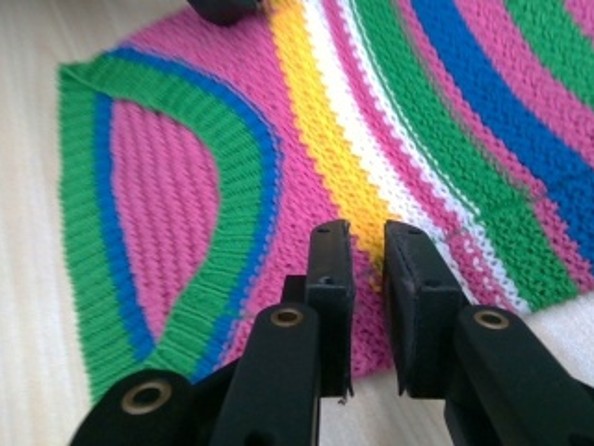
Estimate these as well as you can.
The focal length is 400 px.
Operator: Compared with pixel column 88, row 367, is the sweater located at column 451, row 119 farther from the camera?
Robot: no
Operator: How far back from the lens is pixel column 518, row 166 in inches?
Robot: 3.8 in
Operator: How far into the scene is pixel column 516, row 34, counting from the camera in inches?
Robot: 4.5 in
